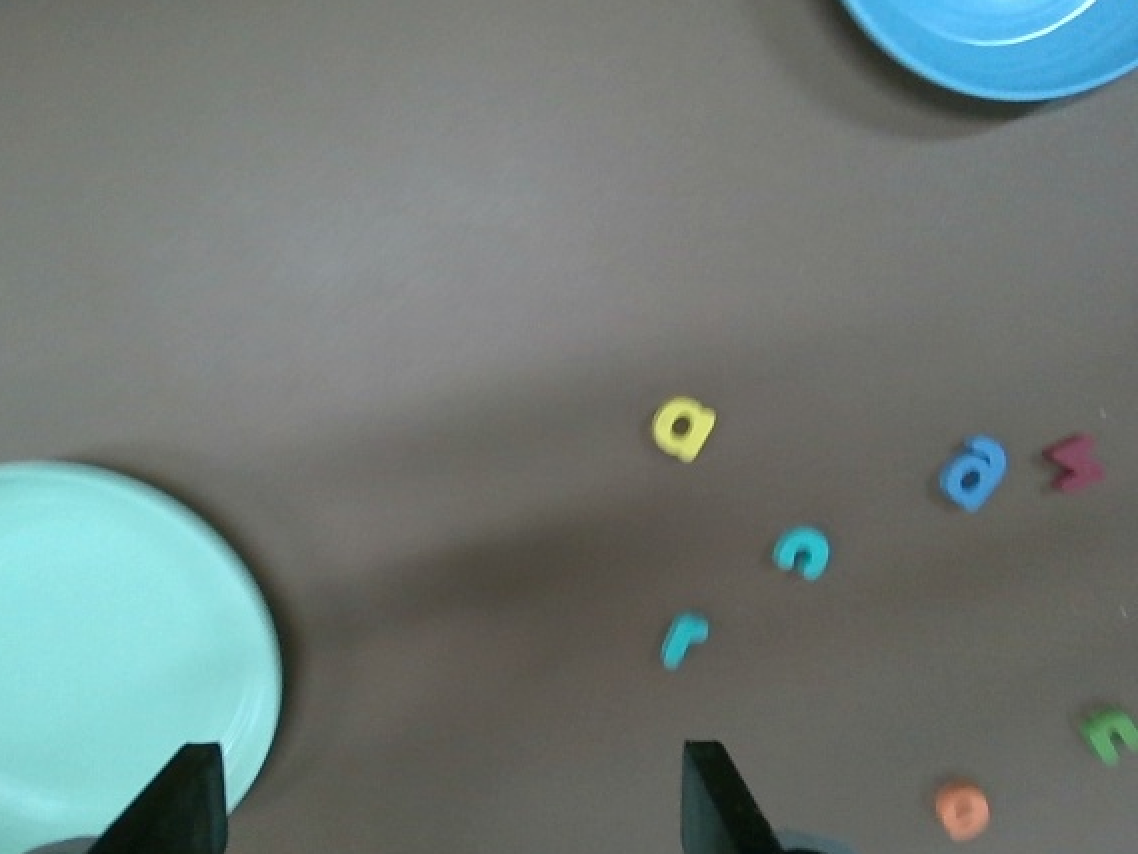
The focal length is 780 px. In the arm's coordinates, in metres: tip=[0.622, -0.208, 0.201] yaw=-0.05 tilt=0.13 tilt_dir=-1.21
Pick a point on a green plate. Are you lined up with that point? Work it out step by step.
Green plate: at (61, 627)
Going straight down, the gripper lands at: (459, 505)
Offset right in the picture ≈ -0.187 m
Offset up in the picture ≈ -0.051 m
Picture right, in the arm's axes = (cos(yaw), sin(yaw)) = (cos(-0.05), sin(-0.05)) = (0.999, -0.050)
Picture up, in the arm's axes = (-sin(yaw), cos(yaw)) = (0.050, 0.999)
Move = offset right × picture right + offset up × picture up = -0.187 × (0.999, -0.050) + (-0.051) × (0.050, 0.999) = (-0.189, -0.042) m
Goal = tip + move = (0.622, -0.208) + (-0.189, -0.042) = (0.433, -0.250) m
Length of the move = √((-0.189)² + (-0.042)²) = 0.194 m
Lined up (within 0.02 m)? 0.194 ≥ 0.02, so no
